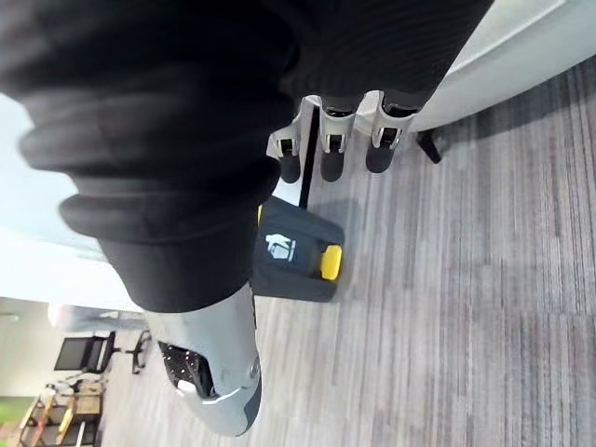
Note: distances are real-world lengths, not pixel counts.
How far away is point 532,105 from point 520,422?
0.701m

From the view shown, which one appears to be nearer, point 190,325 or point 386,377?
point 190,325

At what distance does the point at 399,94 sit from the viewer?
0.103 m

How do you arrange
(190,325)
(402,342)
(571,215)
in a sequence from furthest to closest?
(402,342), (571,215), (190,325)

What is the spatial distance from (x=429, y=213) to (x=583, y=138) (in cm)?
35.1

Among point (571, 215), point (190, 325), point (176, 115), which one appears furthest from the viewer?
point (571, 215)

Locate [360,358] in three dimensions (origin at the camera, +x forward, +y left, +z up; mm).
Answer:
(907, -228, -400)

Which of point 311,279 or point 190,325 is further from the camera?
point 311,279

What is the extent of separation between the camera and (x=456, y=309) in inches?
27.57

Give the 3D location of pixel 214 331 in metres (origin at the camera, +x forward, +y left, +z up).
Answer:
(0.075, 0.020, -0.026)

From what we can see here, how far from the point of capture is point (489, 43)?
39.3 centimetres

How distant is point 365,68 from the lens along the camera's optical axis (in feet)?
0.224

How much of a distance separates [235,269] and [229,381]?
4.2cm

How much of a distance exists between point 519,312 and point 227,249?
2.465ft

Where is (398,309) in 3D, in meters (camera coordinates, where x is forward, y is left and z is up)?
(0.834, -0.320, -0.224)

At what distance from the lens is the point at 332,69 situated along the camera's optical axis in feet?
0.217

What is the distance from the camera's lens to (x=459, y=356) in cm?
66.9

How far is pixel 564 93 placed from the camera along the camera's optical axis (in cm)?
61.2

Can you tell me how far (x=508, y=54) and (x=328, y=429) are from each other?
1.084m

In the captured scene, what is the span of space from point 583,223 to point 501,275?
0.580 feet

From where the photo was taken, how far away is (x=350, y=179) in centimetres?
117.8

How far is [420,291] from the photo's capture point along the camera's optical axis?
788 mm

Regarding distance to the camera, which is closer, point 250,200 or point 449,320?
point 250,200
